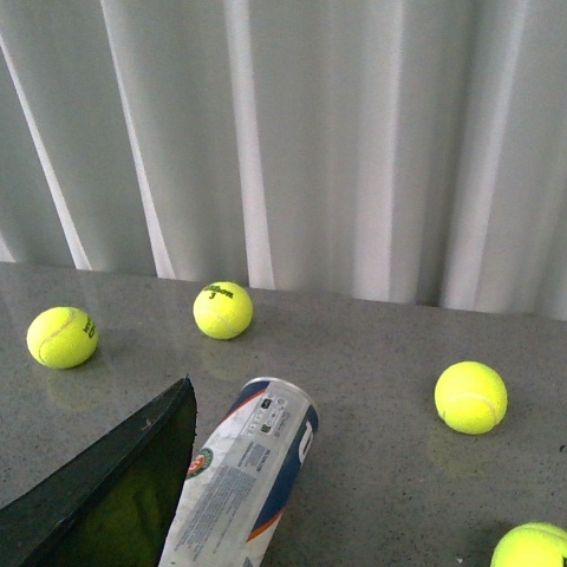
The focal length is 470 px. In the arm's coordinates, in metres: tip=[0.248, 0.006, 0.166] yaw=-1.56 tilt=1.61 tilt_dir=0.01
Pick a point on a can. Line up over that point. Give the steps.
Can: at (246, 484)
Where the gripper would land: below the picture
Gap right in the picture ≈ -0.078 m
Gap up in the picture ≈ 0.136 m
Picture right, in the arm's axes = (cos(yaw), sin(yaw)) = (cos(-1.56), sin(-1.56)) = (0.011, -1.000)
Picture up, in the arm's axes = (-sin(yaw), cos(yaw)) = (1.000, 0.011)
Move = gap right × picture right + gap up × picture up = -0.078 × (0.011, -1.000) + 0.136 × (1.000, 0.011) = (0.135, 0.079) m
New position = tip + move = (0.248, 0.006) + (0.135, 0.079) = (0.383, 0.085) m
Length of the move = √(0.135² + 0.079²) = 0.156 m
Lined up before the move (within 0.02 m)? 0.156 ≥ 0.02, so no
